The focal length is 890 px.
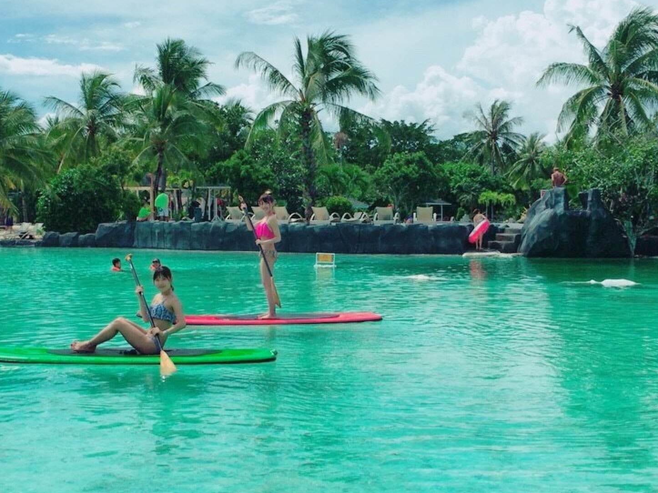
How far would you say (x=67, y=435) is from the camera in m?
6.29

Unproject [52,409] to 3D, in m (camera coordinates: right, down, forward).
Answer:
(-2.22, 1.31, 7.04)

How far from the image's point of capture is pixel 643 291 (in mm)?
17215

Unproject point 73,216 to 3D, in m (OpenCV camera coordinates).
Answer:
(-11.71, -1.39, 40.43)

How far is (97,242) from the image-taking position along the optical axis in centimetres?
3891

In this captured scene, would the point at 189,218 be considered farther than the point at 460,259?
Yes

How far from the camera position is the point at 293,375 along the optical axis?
8491mm

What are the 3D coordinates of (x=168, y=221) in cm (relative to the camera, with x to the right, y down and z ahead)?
(-710, -110, 3902)

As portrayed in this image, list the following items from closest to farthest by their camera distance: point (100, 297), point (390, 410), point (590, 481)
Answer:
point (590, 481) < point (390, 410) < point (100, 297)

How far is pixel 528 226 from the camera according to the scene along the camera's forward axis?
29.9m

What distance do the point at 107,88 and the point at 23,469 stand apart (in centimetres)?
3971

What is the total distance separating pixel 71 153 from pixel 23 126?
2691 millimetres

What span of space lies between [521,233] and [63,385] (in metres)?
24.8

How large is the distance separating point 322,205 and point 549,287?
86.6 feet

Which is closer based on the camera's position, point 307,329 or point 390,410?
point 390,410

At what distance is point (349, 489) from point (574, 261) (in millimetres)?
22922

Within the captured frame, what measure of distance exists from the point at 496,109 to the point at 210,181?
21270 millimetres

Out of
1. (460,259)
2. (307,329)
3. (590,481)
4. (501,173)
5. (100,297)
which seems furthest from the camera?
(501,173)

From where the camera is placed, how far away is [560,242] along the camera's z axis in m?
28.7

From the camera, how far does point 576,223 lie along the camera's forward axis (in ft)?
94.2

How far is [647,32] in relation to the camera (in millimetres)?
31924

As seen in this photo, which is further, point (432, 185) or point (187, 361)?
point (432, 185)

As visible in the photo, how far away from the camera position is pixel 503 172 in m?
56.7
